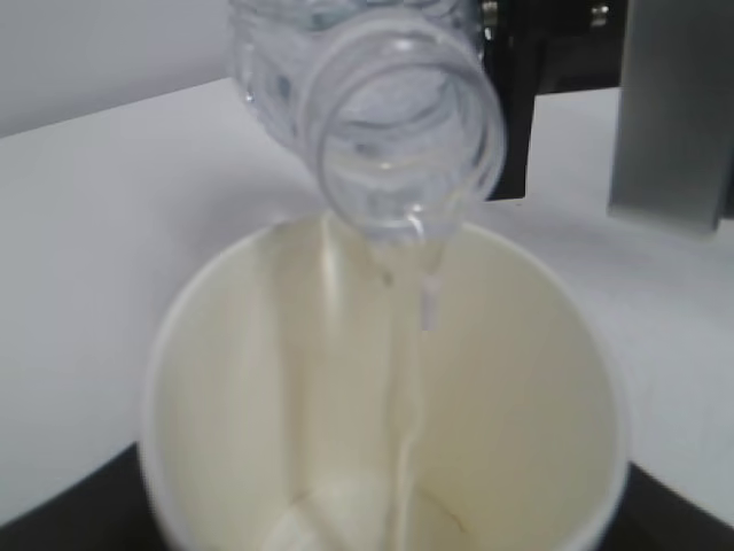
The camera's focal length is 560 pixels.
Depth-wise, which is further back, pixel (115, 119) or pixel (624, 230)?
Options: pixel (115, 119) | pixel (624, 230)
pixel (115, 119)
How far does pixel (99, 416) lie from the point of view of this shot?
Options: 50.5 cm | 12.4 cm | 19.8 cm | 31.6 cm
19.8 cm
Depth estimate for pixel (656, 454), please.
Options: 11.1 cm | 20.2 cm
20.2 cm
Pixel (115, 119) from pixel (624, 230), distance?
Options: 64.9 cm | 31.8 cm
31.8 cm
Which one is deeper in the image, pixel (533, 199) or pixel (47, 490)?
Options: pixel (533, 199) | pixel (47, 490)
pixel (533, 199)
